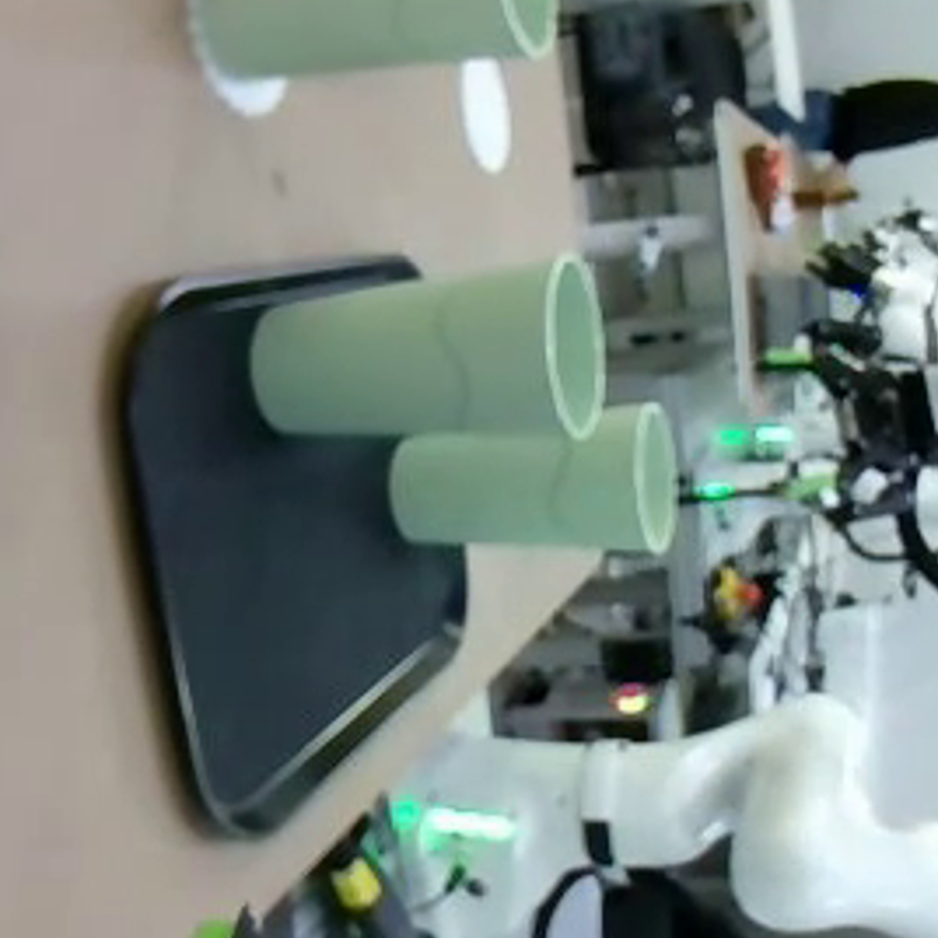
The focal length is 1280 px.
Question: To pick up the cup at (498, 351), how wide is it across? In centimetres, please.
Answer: 6.9

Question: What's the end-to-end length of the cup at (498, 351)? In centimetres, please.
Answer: 17.7

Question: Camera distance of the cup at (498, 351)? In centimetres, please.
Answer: 56.8

